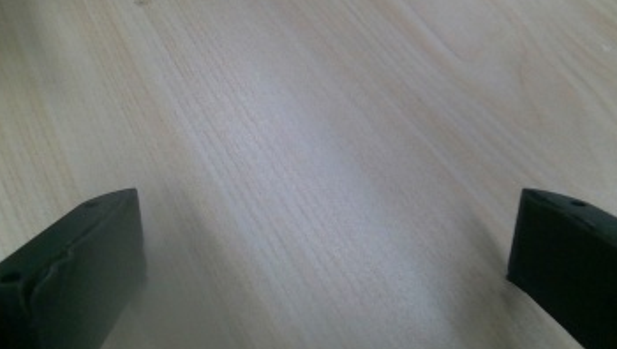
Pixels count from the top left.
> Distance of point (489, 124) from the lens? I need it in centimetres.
12.1 cm
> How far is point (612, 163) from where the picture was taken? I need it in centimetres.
11.8 cm
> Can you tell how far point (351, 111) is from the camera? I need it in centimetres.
11.9 cm
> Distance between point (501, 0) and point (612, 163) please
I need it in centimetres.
6.8 cm
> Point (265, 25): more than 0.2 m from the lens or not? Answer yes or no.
No
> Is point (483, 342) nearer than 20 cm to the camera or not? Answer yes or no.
Yes
